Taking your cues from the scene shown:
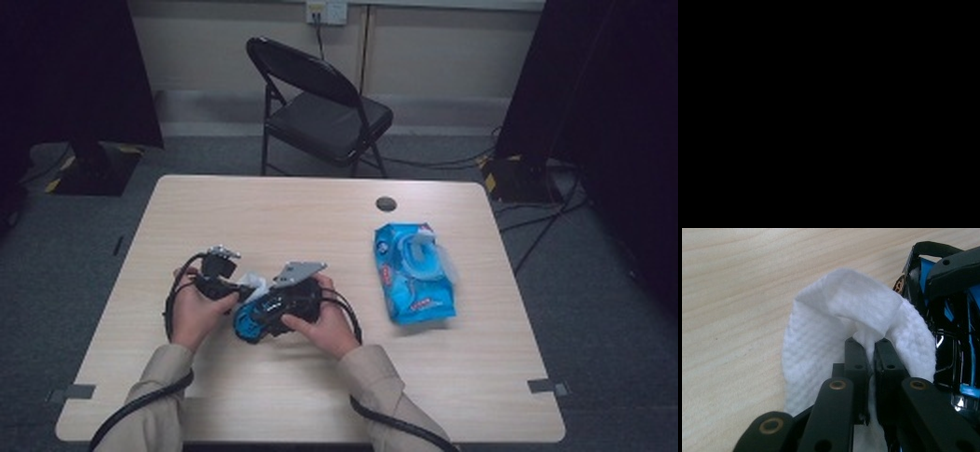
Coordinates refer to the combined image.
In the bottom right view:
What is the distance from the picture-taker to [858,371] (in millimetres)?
69

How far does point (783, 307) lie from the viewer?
120mm

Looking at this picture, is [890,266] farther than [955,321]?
Yes

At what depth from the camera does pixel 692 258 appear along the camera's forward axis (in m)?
0.121

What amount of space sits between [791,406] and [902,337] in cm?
5.8

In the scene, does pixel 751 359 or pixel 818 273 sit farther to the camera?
pixel 818 273

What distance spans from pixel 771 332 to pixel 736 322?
1.9 cm

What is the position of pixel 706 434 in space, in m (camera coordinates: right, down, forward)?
(-0.055, 0.042, 0.094)

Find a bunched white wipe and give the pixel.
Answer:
(854, 312)

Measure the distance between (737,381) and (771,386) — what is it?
0.054ft

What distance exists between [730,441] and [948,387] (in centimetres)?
10.1

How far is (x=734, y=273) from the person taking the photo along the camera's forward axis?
0.122 metres

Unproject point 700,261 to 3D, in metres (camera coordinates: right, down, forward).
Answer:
(-0.074, -0.044, 0.121)

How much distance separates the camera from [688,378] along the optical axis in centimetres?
10.0

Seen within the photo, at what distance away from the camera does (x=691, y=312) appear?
110 millimetres

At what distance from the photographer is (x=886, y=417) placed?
2.77 inches

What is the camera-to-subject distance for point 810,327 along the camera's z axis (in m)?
0.095

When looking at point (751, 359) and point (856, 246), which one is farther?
point (856, 246)
